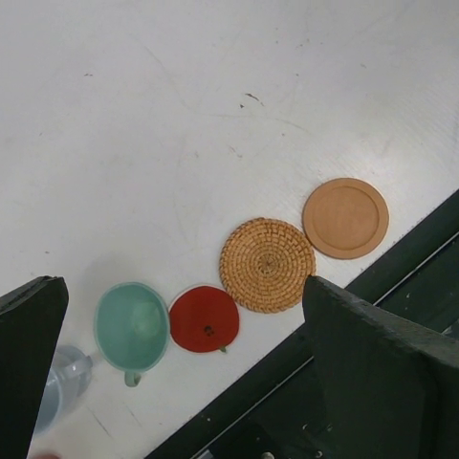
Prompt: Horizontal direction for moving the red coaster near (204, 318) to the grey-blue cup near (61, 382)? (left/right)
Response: Left

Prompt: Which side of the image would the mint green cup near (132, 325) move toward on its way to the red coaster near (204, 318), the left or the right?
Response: Right

